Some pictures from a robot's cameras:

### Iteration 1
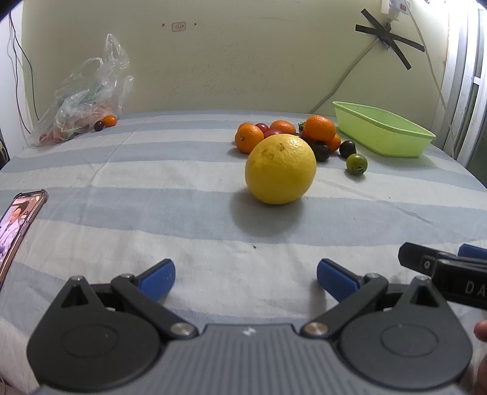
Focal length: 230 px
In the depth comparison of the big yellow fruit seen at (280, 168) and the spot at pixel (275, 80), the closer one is the big yellow fruit seen at (280, 168).
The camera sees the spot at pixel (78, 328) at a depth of 48 millimetres.
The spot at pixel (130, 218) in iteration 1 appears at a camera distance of 186 millimetres.

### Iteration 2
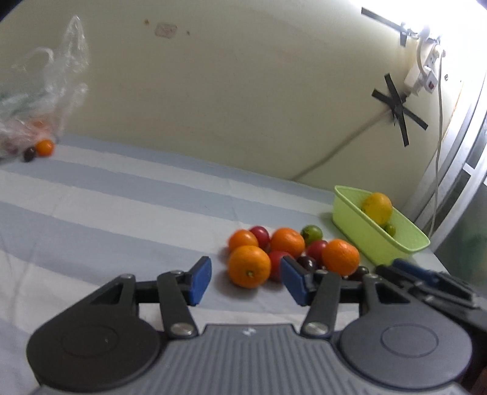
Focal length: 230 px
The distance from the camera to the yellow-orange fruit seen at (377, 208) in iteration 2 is 369 millimetres.
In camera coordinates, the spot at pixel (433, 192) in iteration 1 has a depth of 239 millimetres.
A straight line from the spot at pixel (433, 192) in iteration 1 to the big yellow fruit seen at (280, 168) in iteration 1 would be 242 millimetres long.
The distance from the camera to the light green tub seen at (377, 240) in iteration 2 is 275 millimetres.
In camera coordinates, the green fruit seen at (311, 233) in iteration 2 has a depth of 262 millimetres.
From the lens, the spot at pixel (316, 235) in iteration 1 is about 178 millimetres away.
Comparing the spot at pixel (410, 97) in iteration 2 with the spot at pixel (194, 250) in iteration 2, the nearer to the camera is the spot at pixel (194, 250) in iteration 2.
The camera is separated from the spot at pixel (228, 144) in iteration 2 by 404 millimetres.
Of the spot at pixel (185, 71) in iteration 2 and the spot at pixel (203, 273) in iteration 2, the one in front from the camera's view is the spot at pixel (203, 273) in iteration 2.
